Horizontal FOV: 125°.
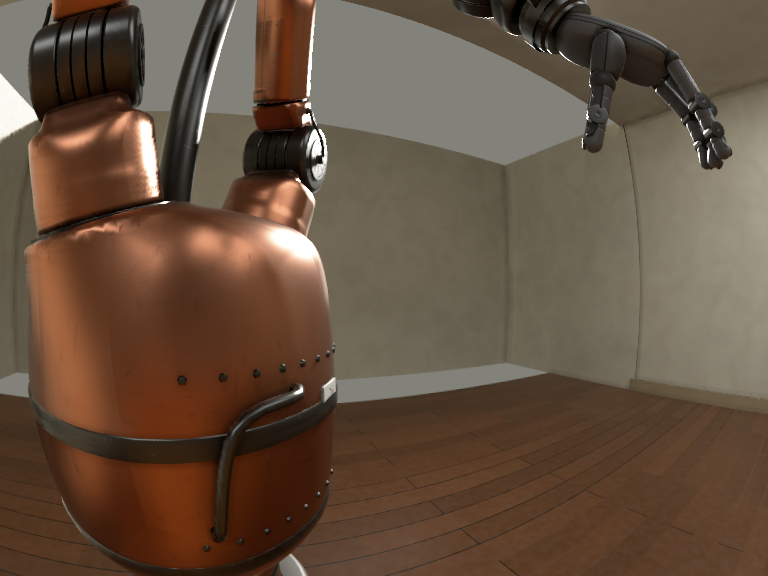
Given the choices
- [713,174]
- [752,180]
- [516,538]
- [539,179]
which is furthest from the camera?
[539,179]

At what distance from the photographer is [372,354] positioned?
14.237 ft

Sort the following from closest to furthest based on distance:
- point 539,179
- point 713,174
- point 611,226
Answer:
point 713,174 → point 611,226 → point 539,179

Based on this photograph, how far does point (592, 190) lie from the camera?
12.384 ft

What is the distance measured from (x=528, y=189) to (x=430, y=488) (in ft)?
14.767

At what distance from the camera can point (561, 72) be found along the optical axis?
2543 millimetres

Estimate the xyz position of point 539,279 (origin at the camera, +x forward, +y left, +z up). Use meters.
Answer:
(4.666, -2.214, 0.121)

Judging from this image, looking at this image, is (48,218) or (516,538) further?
(516,538)

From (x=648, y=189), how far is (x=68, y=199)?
174.50 inches

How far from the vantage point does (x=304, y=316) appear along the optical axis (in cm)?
31.3

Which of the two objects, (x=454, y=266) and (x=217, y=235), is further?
(x=454, y=266)

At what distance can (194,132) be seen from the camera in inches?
14.83

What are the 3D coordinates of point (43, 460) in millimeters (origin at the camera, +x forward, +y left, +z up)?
(1208, 2052, -1039)

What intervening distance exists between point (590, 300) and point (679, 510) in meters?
3.159

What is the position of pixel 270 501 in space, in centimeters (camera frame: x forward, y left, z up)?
(25.5, 9.9, -18.5)

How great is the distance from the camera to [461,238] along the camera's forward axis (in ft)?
16.076

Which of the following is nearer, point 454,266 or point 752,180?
point 752,180

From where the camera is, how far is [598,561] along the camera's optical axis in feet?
2.968

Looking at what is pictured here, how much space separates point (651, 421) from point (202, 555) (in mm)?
3283

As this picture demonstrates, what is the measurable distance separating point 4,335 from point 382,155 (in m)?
5.336

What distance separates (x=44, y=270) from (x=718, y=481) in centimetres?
262.2

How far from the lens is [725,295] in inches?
88.33

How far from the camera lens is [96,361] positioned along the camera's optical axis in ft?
0.613
